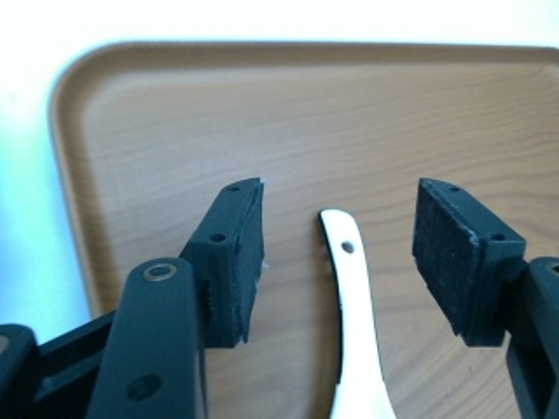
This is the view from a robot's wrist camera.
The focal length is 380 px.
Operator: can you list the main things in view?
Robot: a tray, a white utensil, two black gripper fingers
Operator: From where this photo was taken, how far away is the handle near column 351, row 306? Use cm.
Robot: Approximately 13.7 cm.
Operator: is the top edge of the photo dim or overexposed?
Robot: overexposed, nearly white
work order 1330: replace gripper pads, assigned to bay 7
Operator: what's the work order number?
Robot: the work order number is 1330.
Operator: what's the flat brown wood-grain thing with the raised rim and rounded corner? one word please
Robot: tray
